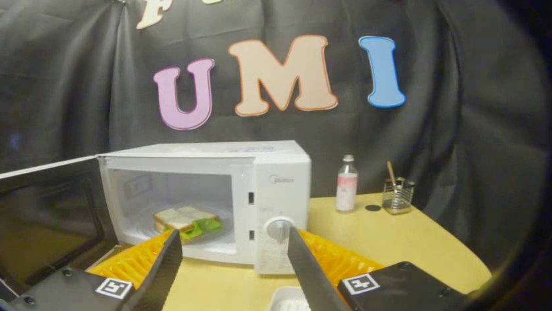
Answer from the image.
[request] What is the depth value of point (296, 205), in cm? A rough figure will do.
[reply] 30
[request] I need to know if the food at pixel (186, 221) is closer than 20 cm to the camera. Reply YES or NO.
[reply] NO.
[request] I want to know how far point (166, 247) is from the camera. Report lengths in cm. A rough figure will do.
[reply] 11
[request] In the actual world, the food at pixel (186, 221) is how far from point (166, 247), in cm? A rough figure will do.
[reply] 32
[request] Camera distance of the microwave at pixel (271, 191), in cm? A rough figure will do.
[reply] 29
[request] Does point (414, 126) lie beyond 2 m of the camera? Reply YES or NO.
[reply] NO.
